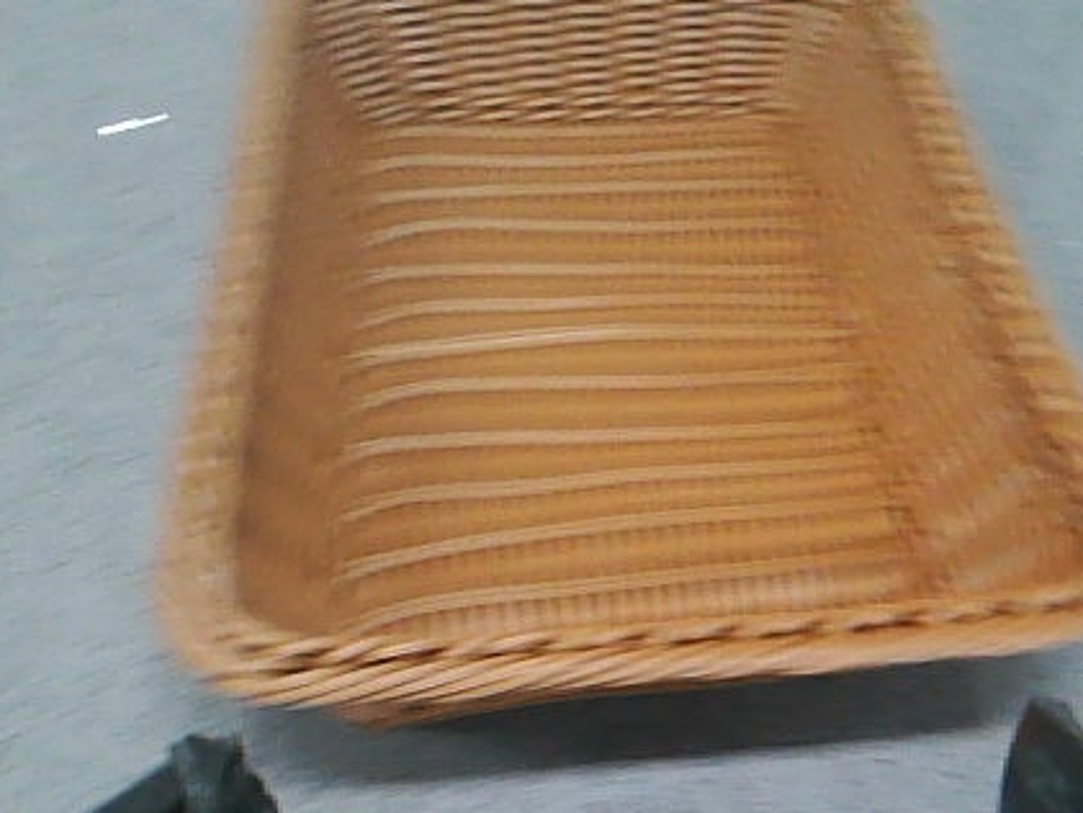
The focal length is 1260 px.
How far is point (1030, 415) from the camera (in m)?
0.36
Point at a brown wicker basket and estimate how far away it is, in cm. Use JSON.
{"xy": [631, 366], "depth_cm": 42.8}
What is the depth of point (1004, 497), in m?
0.36
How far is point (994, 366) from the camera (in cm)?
37.7
